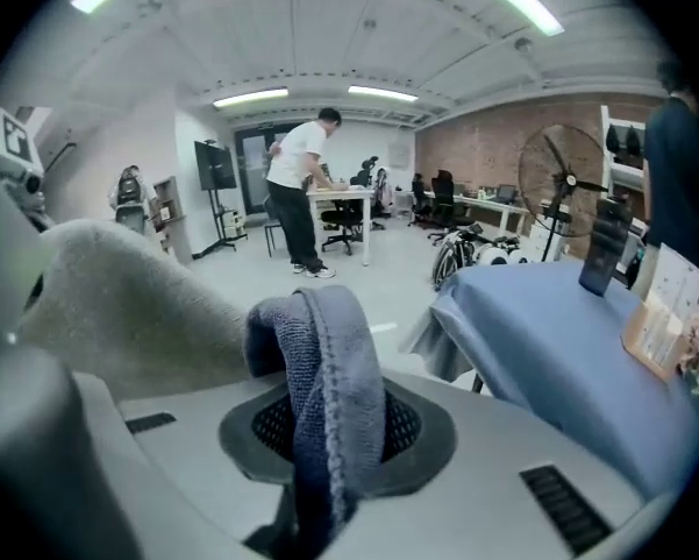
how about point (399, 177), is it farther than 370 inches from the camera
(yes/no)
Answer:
No
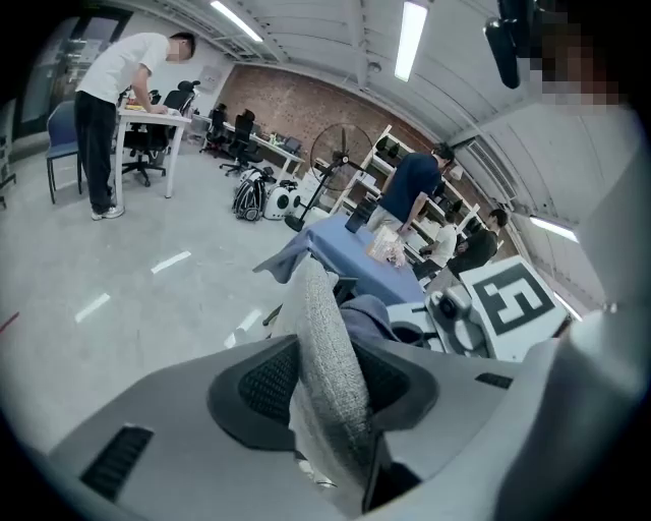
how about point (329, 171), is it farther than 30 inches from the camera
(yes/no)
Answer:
Yes
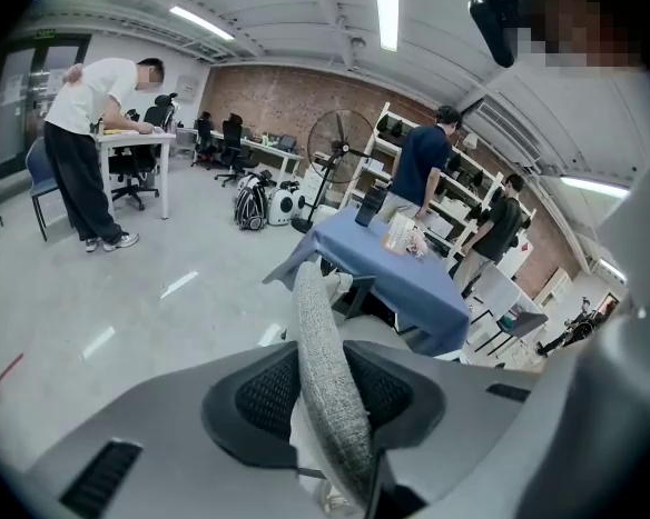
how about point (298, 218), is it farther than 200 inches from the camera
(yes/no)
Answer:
No
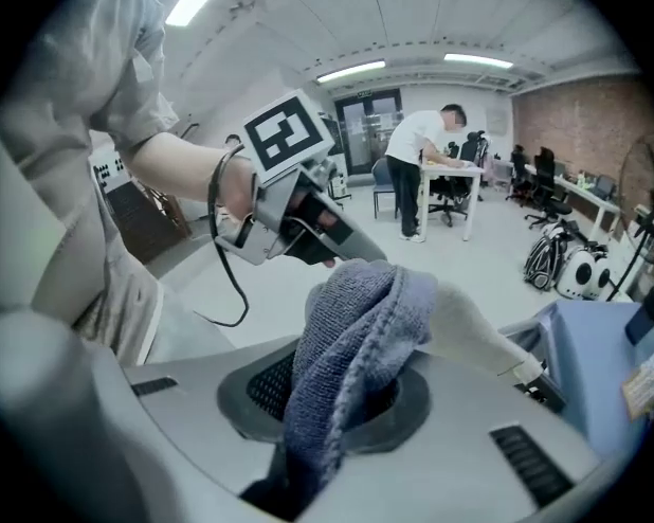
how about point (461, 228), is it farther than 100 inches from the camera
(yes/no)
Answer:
No
